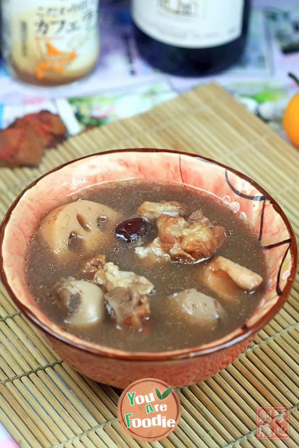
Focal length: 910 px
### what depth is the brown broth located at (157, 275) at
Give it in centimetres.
~45.1 centimetres.

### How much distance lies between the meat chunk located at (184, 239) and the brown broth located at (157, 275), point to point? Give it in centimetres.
~2.2 centimetres.

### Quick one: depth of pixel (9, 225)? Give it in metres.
~0.449 metres.

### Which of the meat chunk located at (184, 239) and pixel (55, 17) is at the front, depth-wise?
The meat chunk located at (184, 239).

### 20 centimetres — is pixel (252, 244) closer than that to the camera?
Nope.

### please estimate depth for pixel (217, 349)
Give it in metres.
~0.397 metres.

